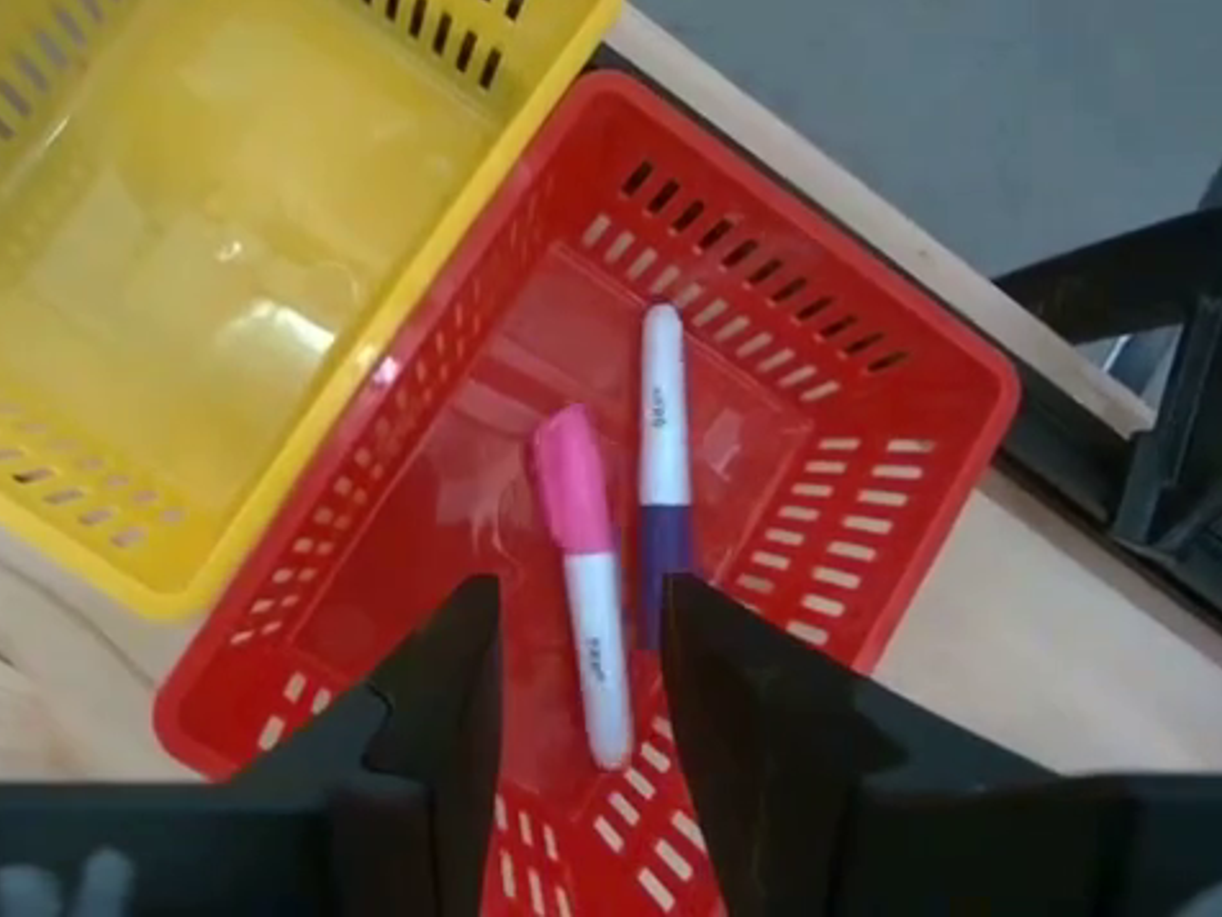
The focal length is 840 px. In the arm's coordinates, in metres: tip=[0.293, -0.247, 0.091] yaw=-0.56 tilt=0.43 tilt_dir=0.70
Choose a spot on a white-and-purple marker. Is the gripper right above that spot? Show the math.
White-and-purple marker: pixel (666, 455)
Going straight down, the gripper lands at: (485, 552)
Offset right in the picture: about 0.044 m
Offset up in the picture: about 0.024 m
Picture right, in the arm's axes = (cos(yaw), sin(yaw)) = (cos(-0.56), sin(-0.56)) = (0.847, -0.531)
Picture up, in the arm's axes = (-sin(yaw), cos(yaw)) = (0.531, 0.847)
Move = offset right * picture right + offset up * picture up = 0.044 * (0.847, -0.531) + 0.024 * (0.531, 0.847) = (0.050, -0.003) m
Goal = tip + move = (0.293, -0.247) + (0.050, -0.003) = (0.343, -0.250) m
Length of the move = sqrt(0.050^2 + (-0.003)^2) = 0.050 m
Lined up (within 0.02 m)? 0.050 >= 0.02, so no
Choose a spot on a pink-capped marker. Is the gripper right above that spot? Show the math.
Pink-capped marker: pixel (576, 509)
Going straight down, the gripper lands at: (485, 552)
Offset right in the picture: about 0.021 m
Offset up in the picture: about 0.011 m
Picture right, in the arm's axes = (cos(yaw), sin(yaw)) = (cos(-0.56), sin(-0.56)) = (0.847, -0.531)
Picture up, in the arm's axes = (-sin(yaw), cos(yaw)) = (0.531, 0.847)
Move = offset right * picture right + offset up * picture up = 0.021 * (0.847, -0.531) + 0.011 * (0.531, 0.847) = (0.024, -0.002) m
Goal = tip + move = (0.293, -0.247) + (0.024, -0.002) = (0.317, -0.249) m
Length of the move = sqrt(0.024^2 + (-0.002)^2) = 0.024 m
Lined up (within 0.02 m)? 0.024 >= 0.02, so no
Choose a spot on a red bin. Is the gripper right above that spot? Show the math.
Red bin: pixel (833, 278)
Going straight down, the gripper lands at: (485, 552)
Offset right in the picture: about 0.068 m
Offset up in the picture: about 0.061 m
Picture right, in the arm's axes = (cos(yaw), sin(yaw)) = (cos(-0.56), sin(-0.56)) = (0.847, -0.531)
Picture up, in the arm's axes = (-sin(yaw), cos(yaw)) = (0.531, 0.847)
Move = offset right * picture right + offset up * picture up = 0.068 * (0.847, -0.531) + 0.061 * (0.531, 0.847) = (0.090, 0.016) m
Goal = tip + move = (0.293, -0.247) + (0.090, 0.016) = (0.383, -0.231) m
Length of the move = sqrt(0.090^2 + 0.016^2) = 0.091 m
Lined up (within 0.02 m)? 0.091 >= 0.02, so no
